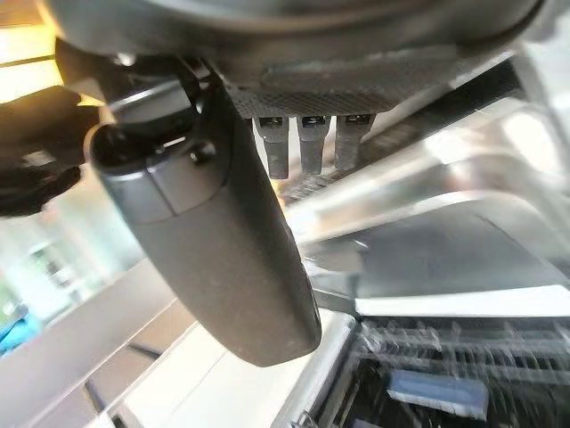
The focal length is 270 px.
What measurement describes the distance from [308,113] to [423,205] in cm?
15.8

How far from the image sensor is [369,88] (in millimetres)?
62

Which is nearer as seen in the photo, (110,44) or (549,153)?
(110,44)

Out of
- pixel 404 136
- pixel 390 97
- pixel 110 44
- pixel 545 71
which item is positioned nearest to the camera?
pixel 110 44

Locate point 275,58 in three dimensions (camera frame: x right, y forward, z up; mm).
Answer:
(-2, 50, 31)

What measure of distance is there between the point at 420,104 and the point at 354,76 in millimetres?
157

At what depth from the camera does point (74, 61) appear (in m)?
0.045

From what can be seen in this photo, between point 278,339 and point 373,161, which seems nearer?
point 278,339

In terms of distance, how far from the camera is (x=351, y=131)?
12.1cm

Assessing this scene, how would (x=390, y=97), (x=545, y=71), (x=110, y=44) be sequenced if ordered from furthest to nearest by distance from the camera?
1. (x=545, y=71)
2. (x=390, y=97)
3. (x=110, y=44)

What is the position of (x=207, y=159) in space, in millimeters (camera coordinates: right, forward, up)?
(-14, 48, 11)

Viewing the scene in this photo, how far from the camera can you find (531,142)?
0.165m

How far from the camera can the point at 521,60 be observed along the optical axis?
13.8 cm

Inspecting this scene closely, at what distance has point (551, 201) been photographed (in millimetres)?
186

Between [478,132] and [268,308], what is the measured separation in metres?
0.182

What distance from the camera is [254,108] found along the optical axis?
76 millimetres

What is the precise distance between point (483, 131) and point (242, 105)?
17.0 cm

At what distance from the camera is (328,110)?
0.253ft

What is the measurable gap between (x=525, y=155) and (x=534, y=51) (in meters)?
0.063

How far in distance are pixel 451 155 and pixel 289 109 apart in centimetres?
15.4

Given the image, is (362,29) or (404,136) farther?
(404,136)

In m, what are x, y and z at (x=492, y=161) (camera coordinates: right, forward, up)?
(0.135, 0.176, 0.040)

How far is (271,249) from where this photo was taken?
6.2cm
